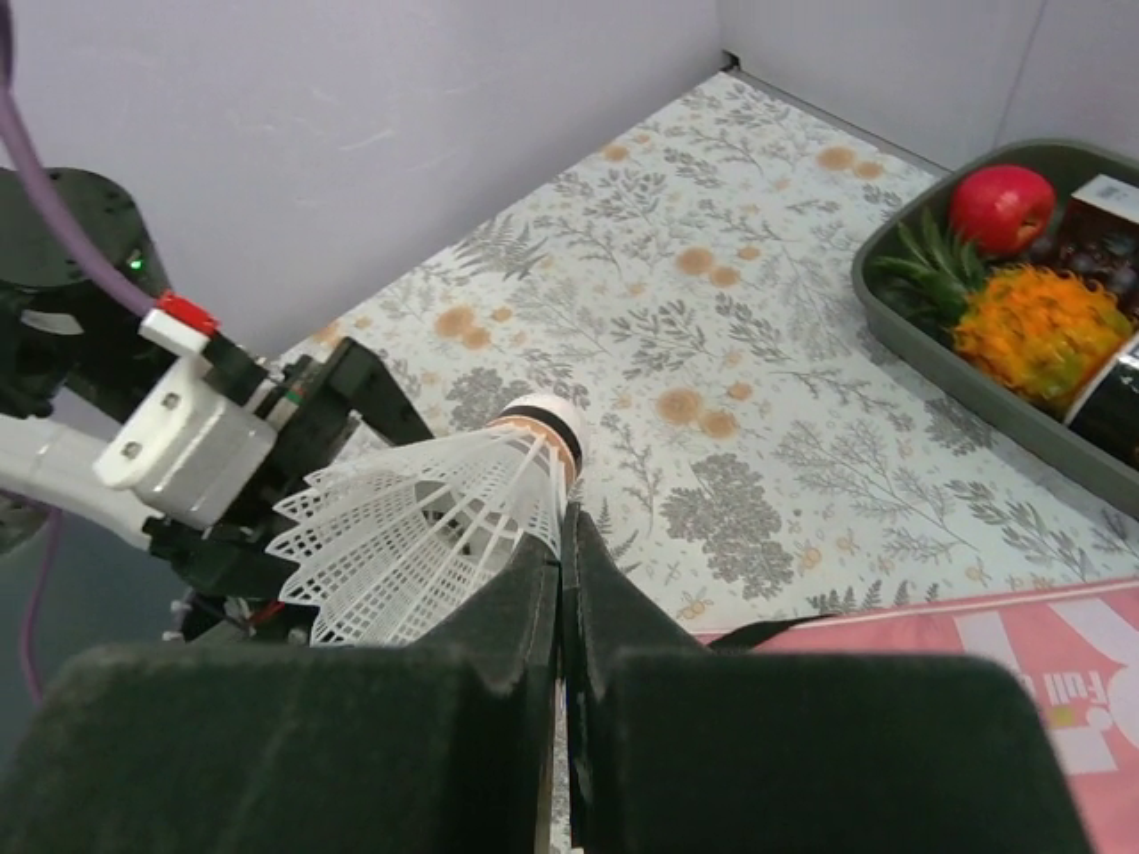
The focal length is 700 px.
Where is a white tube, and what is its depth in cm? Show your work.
Pixel: (45, 454)
Edge pixels: (62, 509), (93, 439)
Size in the image = sqrt((93 - 62)^2 + (509 - 439)^2) = 77 px
Real size ≈ 5.5 cm
Distance from the camera = focal length * real size / size in the image = 700 * 5.5 / 77 = 50.0 cm
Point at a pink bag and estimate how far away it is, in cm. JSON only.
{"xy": [1070, 641], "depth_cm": 43.8}
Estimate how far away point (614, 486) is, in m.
0.604
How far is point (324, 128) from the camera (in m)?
0.713
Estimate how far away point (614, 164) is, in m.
0.847
